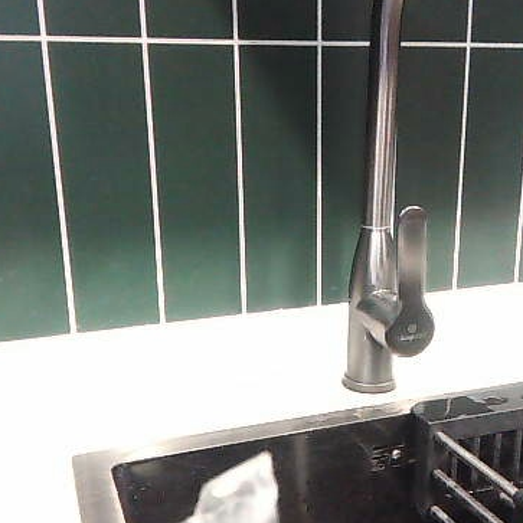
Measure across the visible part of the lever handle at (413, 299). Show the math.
Physical size ≈ 11.2 cm
Edge pixels: (408, 357), (422, 209)
Size in pixels = √((422 - 408)² + (357 - 209)²) = 149 px
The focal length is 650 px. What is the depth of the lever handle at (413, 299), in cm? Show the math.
Distance from the camera = focal length · physical size / size in pixels = 650 · 11.2 / 149 = 48.9 cm
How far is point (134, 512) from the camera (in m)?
0.448
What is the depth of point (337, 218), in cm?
61.1
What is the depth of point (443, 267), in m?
0.665
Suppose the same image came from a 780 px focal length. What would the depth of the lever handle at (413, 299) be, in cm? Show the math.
Distance from the camera = focal length · physical size / size in pixels = 780 · 11.2 / 149 = 58.6 cm
